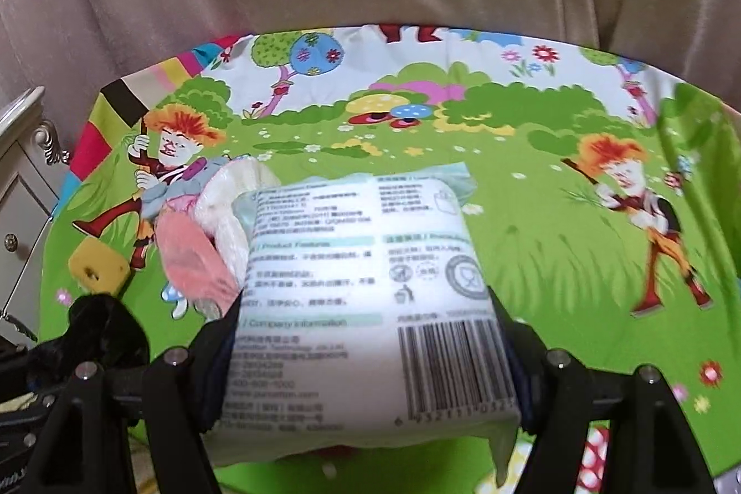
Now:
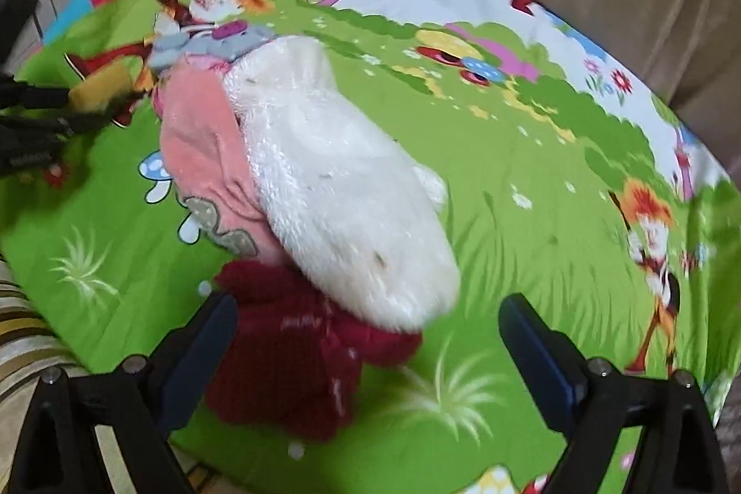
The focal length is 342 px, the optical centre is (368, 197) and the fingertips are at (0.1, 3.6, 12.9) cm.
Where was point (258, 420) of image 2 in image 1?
[290, 452]
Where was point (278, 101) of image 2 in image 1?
[235, 215]
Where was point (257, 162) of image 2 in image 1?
[231, 263]
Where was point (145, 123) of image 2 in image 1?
[156, 261]
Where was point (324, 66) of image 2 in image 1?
[264, 175]
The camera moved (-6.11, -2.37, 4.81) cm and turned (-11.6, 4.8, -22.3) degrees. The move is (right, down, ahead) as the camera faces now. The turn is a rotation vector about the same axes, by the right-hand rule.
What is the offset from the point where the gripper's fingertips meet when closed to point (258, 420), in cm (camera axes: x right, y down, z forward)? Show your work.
Same point in image 1: (290, 452)
Lens distortion: too large to triangulate
Depth by eye ≈ 14.7 cm
Right of the camera ≈ -5.9 cm
Down from the camera ≈ 12.0 cm
Offset = (right, down, depth) - fingertips = (-5.9, 12.0, 14.7) - (0.1, 3.6, 12.9) = (-6.0, 8.4, 1.8) cm
Between the fingers? no
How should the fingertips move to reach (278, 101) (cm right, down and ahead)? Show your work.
Same point in image 1: (235, 215)
Lens distortion: too large to triangulate
Depth by eye ≈ 19.9 cm
Right of the camera ≈ -5.5 cm
Down from the camera ≈ -5.9 cm
Offset = (right, down, depth) - fingertips = (-5.5, -5.9, 19.9) - (0.1, 3.6, 12.9) = (-5.6, -9.5, 7.0) cm
Between the fingers? no
